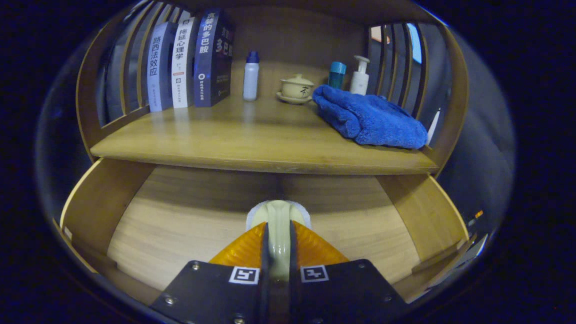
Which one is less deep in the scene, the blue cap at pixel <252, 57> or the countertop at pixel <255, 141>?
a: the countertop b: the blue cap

a

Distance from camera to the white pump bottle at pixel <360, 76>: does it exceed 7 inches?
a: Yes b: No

a

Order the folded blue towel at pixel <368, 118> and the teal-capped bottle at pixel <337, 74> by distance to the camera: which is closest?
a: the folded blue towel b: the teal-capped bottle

a

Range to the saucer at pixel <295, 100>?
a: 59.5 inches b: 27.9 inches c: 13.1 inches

c

